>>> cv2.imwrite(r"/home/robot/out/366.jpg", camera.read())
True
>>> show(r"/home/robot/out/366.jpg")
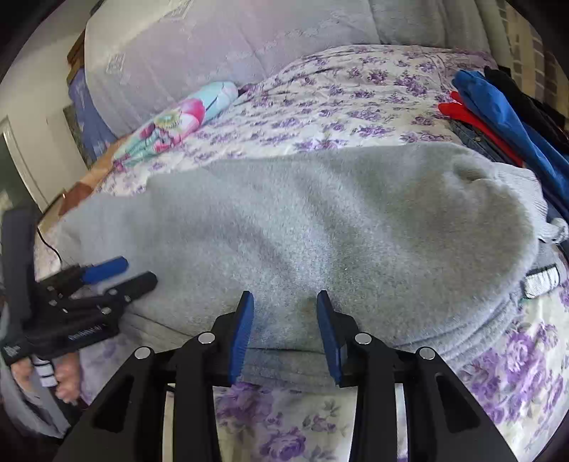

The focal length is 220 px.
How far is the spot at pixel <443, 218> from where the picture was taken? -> ~0.104 metres
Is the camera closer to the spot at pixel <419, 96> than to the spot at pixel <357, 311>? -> no
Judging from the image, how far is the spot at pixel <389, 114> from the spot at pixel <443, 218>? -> ~0.331 metres
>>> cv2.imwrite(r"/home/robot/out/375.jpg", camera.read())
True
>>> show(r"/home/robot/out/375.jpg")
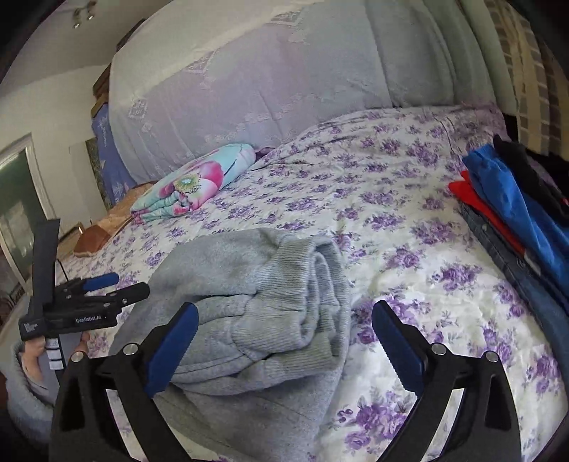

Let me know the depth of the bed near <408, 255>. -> ~0.239 metres
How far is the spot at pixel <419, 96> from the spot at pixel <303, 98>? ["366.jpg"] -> ~0.326 metres
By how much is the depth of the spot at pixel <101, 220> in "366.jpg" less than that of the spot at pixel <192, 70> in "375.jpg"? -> 0.440 metres
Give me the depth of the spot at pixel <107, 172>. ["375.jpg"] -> ~1.262 metres
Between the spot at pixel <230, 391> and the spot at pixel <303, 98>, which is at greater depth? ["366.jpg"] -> the spot at pixel <303, 98>
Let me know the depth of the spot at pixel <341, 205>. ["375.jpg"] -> ~0.413 metres
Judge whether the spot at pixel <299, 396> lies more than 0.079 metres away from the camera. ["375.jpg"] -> yes
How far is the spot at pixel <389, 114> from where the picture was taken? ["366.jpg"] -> ~0.326 metres
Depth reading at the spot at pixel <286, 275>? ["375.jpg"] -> ~0.158 metres
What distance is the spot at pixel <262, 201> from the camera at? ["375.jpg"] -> ~0.552 metres
